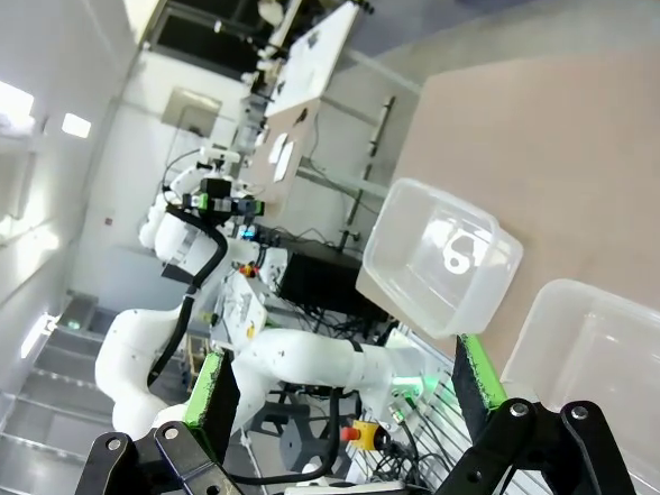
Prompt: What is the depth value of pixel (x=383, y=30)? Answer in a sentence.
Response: Pixel (x=383, y=30) sits 347.5 centimetres from the camera.

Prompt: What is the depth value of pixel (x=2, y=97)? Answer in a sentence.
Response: Pixel (x=2, y=97) sits 206.3 centimetres from the camera.

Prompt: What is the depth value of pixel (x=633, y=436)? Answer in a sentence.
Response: Pixel (x=633, y=436) sits 34.8 centimetres from the camera.

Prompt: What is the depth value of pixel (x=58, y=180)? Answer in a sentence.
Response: Pixel (x=58, y=180) sits 392.4 centimetres from the camera.

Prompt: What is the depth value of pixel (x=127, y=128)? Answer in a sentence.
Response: Pixel (x=127, y=128) sits 543.1 centimetres from the camera.

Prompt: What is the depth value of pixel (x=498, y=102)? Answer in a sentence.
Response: Pixel (x=498, y=102) sits 73.3 centimetres from the camera.

